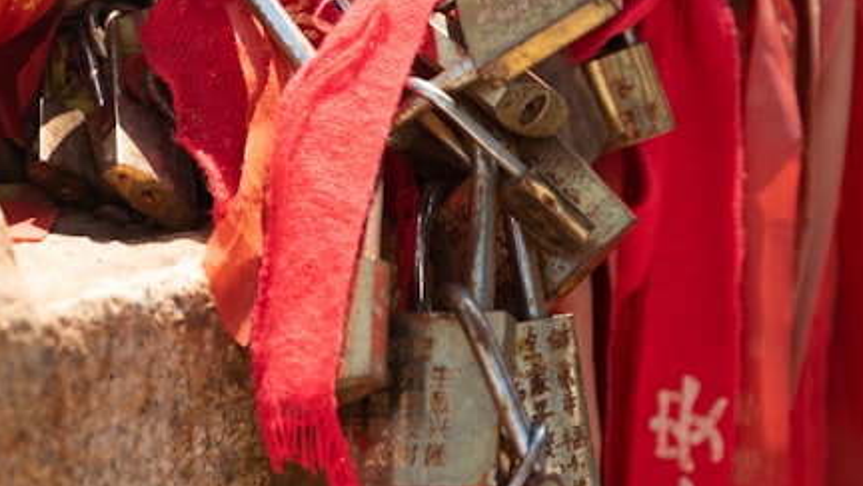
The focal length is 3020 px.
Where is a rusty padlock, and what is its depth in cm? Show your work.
Pixel: (136, 131)
Edges: (102, 9), (168, 229)
Size in pixels = sqrt((168 - 102)^2 + (229 - 9)^2) = 230 px
Real size: about 7.8 cm
Depth = focal length * real size / size in pixels = 3020 * 7.8 / 230 = 102.4 cm
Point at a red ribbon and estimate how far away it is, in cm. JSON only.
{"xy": [330, 217], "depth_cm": 93.7}
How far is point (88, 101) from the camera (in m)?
1.050
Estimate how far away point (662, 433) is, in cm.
108.8
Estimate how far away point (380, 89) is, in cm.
96.3
